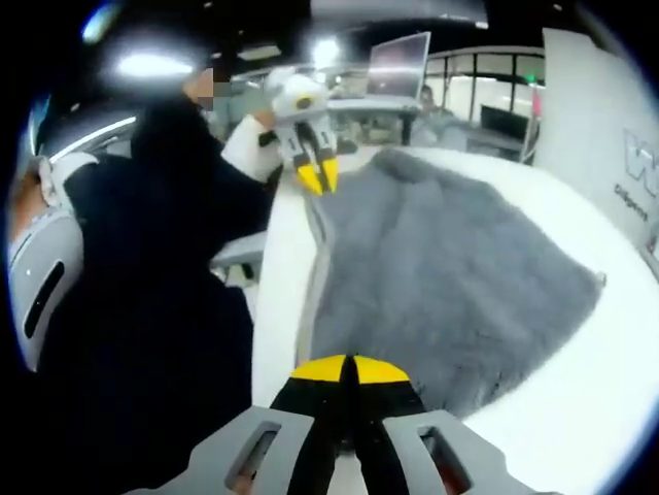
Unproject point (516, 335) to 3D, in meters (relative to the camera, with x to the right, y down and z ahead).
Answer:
(0.118, 0.054, 0.108)

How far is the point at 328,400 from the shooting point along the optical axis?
68 millimetres

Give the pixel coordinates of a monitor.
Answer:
(396,67)

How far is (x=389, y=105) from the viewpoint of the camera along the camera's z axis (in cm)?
45.5

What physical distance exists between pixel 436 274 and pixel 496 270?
0.06 metres

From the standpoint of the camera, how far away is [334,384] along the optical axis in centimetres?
7.8

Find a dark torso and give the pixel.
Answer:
(144,278)

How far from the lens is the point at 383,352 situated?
114 millimetres

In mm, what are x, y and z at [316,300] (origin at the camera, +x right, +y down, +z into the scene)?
(-20, 33, 159)

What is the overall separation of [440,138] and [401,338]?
2.48 m

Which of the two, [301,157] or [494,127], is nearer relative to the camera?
[301,157]

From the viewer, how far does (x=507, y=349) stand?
0.10 m

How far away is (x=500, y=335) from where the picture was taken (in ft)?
0.36

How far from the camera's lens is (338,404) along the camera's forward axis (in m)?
0.07

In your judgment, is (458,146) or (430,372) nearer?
(430,372)

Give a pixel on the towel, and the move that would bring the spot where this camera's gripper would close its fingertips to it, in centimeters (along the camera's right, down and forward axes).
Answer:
(453,258), offset (8.3, -5.4, 4.5)

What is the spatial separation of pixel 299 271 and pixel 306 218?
90 mm

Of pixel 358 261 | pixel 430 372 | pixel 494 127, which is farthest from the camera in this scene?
pixel 494 127

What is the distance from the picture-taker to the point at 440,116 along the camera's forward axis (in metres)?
1.88

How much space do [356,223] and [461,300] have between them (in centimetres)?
13.1
